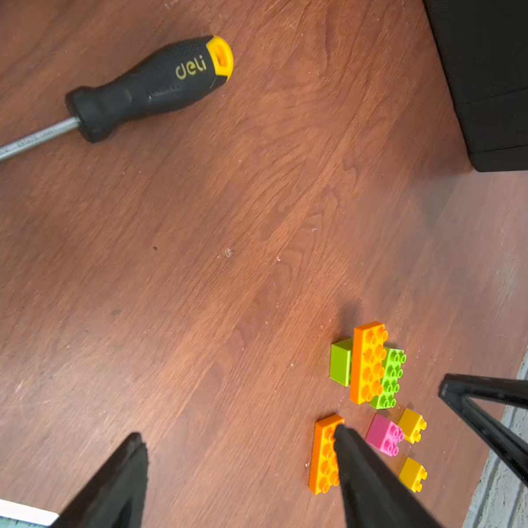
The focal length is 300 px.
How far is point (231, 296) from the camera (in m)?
0.210
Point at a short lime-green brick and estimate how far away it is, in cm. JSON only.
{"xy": [340, 362], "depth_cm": 27.1}
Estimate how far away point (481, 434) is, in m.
0.200
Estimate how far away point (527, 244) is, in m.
0.584
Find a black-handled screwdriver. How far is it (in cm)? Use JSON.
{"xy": [148, 87], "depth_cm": 14.2}
